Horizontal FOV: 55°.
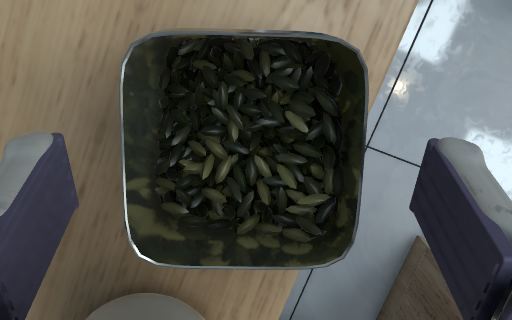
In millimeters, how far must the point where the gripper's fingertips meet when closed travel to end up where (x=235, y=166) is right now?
50

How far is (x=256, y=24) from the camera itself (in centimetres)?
24.8

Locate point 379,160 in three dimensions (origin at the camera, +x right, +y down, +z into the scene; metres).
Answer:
(0.283, 0.001, 1.119)

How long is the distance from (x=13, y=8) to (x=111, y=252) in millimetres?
137

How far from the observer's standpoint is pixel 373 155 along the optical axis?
111.5cm

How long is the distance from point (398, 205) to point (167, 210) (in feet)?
3.378

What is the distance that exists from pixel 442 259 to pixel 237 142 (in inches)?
3.67

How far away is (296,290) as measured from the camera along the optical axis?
1.189 m

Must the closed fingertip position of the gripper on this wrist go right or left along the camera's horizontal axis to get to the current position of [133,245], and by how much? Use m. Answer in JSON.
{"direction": "left", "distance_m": 0.036}

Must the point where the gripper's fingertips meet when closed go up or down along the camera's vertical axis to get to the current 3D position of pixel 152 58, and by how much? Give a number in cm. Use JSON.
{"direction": "up", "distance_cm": 4.1}

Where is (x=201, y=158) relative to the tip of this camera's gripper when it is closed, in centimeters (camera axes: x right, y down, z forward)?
(-1.9, -0.3, 5.5)

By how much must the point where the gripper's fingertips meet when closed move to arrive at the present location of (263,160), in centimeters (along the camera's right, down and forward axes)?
(0.5, -0.3, 4.4)

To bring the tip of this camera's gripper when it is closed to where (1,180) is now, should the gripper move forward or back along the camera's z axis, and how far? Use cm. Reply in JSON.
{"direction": "back", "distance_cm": 2.7}

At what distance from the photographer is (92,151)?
0.854 feet

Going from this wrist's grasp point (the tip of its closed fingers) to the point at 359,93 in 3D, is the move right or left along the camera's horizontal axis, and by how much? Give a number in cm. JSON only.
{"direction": "right", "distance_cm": 3.5}

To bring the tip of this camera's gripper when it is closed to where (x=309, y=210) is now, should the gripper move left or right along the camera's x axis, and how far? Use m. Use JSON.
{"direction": "right", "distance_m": 0.022}

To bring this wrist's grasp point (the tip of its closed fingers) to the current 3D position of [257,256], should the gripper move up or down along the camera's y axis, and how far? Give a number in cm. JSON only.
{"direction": "down", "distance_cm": 2.9}

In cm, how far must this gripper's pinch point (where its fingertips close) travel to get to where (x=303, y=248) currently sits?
4.8

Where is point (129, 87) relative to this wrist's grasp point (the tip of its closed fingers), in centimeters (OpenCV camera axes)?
(-3.7, -2.5, 1.5)

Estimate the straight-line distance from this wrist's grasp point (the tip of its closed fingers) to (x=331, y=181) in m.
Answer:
0.047
